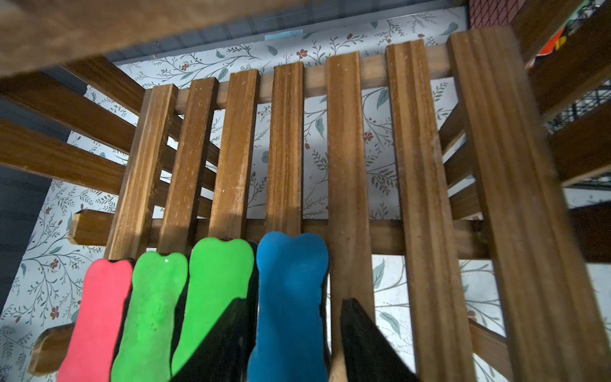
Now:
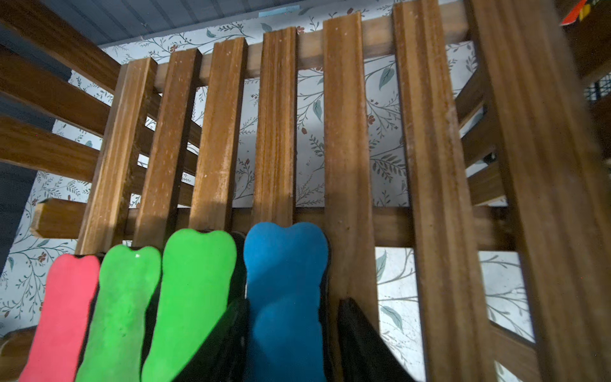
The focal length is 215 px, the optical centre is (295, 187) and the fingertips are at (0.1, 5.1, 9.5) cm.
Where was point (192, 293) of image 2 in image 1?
[216, 293]
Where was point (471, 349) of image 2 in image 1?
[452, 341]
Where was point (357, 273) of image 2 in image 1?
[357, 277]
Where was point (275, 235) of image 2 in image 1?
[284, 243]
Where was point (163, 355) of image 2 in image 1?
[190, 346]
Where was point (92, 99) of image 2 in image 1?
[120, 121]
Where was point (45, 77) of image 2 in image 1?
[79, 101]
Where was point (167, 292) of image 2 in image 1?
[194, 292]
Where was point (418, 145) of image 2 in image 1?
[407, 167]
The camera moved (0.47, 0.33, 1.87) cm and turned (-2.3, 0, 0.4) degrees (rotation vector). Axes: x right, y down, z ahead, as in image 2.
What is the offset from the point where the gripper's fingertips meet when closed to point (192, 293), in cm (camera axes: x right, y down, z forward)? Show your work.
Match in image 1: (216, 293)
Lens distortion: small
Corrected for the turn = (216, 293) rotated by (2.3, 0, -0.4) degrees = (218, 283)
Disparity in x = 218 - 192 = 26 px
Pixels from centre = 218 - 295 = -77 px
Depth = (focal length · move right - pixels from centre · move ahead) / disparity = (215 · 0.47 - (-77) · 1.87) / 26 = (101.05 - (-143.99)) / 26 = 245.04 / 26 = 9.4 cm
Right of the camera ≈ -4.5 cm
Down from the camera ≈ 4.4 cm
Offset = (right, down, depth) - fingertips = (-4.5, 4.4, 9.4) - (0.1, 5.1, 9.5) = (-4.6, -0.7, -0.1) cm
Between the fingers? maybe
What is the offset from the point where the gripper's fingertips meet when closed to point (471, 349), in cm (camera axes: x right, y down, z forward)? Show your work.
Match in image 1: (452, 341)
Lens distortion: small
Corrected for the turn = (452, 341) rotated by (2.3, 0, -0.4) degrees = (449, 327)
Disparity in x = 449 - 471 = -22 px
Pixels from centre = 449 - 295 = 154 px
Depth = (focal length · move right - pixels from centre · move ahead) / disparity = (215 · 0.47 - 154 · 1.87) / (-22) = (101.05 - 287.98) / (-22) = -186.93 / (-22) = 8.5 cm
Right of the camera ≈ 7.0 cm
Down from the camera ≈ 6.0 cm
Offset = (right, down, depth) - fingertips = (7.0, 6.0, 8.5) - (0.1, 5.1, 9.5) = (6.9, 0.9, -1.0) cm
Between the fingers? no
